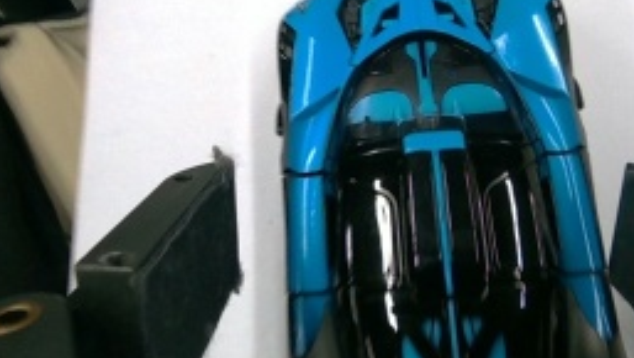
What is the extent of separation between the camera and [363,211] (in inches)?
4.15

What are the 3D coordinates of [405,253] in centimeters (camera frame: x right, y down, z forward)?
(1.7, 1.4, 10.0)

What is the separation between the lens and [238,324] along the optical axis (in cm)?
13.3

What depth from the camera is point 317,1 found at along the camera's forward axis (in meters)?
0.129

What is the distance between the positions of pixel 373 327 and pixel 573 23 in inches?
3.91

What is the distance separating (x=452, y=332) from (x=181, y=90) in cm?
10.1

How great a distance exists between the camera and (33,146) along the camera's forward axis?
27.5 cm

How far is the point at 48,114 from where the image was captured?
27.7cm

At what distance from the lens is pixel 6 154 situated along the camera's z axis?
0.837 feet

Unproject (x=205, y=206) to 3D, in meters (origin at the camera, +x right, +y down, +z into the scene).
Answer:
(-0.015, 0.004, 0.077)

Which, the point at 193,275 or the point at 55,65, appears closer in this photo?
the point at 193,275

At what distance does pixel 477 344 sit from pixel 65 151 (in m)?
0.236

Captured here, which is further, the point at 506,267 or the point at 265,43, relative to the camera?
the point at 265,43

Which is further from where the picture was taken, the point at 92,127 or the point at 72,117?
the point at 72,117

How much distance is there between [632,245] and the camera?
78 mm

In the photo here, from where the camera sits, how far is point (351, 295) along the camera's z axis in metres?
0.101

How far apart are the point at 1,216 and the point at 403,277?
203 mm
